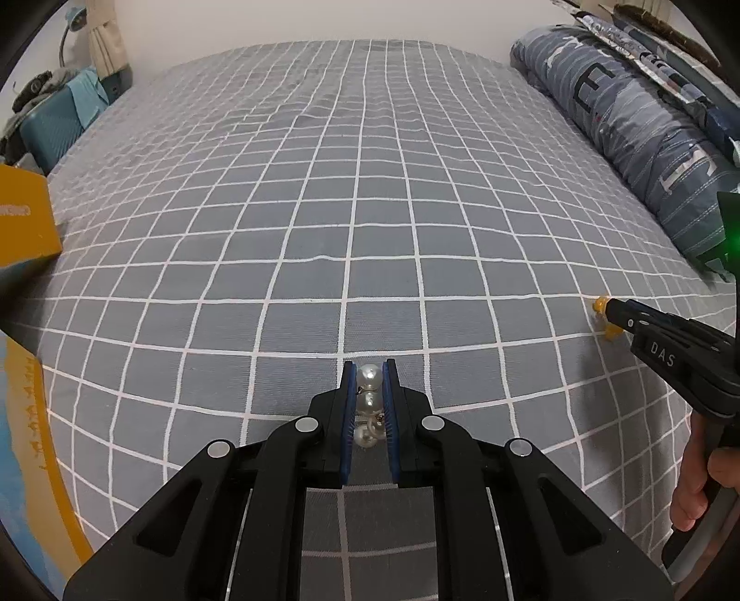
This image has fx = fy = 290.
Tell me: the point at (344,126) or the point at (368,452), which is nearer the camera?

The point at (368,452)

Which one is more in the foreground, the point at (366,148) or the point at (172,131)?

The point at (366,148)

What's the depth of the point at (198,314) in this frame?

6.6in

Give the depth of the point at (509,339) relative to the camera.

6.7in

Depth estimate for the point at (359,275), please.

7.6in

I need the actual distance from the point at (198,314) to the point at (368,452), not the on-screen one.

5.4in

